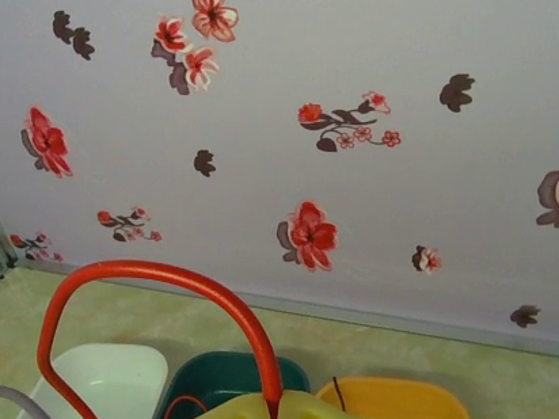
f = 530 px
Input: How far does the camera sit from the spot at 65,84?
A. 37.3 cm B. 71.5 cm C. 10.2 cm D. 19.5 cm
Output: B
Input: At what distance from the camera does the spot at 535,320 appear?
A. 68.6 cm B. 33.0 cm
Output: A
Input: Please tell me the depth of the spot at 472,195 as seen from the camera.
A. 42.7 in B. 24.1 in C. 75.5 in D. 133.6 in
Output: B
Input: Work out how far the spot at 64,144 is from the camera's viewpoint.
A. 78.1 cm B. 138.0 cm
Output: A
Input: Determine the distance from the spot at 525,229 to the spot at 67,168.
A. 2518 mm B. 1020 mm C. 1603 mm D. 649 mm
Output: D
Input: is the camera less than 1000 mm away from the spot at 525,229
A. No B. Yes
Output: B
